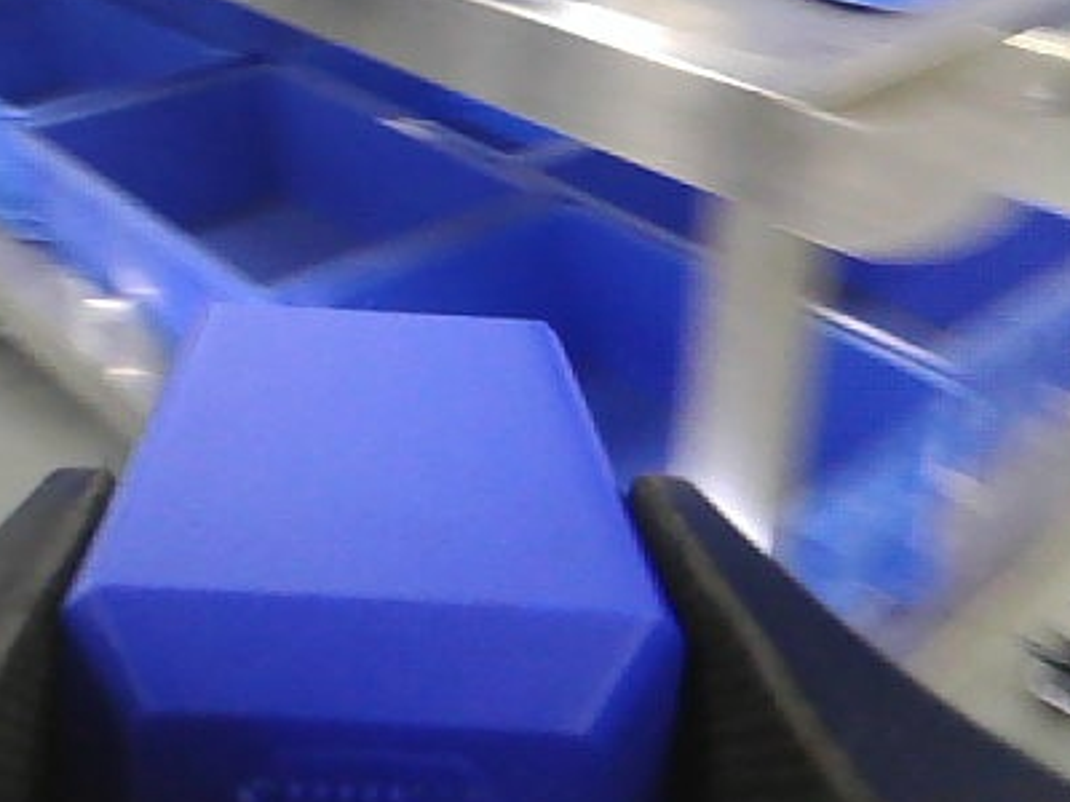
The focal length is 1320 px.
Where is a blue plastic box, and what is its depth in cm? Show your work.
Location: (373, 664)
Edge pixels: (65, 616), (670, 616)
Apparent span = 670 − 65 = 605 px
Actual span ≈ 4.2 cm
Distance = focal length × actual span ÷ apparent span = 1320 × 4.2 ÷ 605 = 9.2 cm
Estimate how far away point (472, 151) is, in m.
1.422
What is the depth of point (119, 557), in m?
0.096
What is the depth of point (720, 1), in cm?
74.2
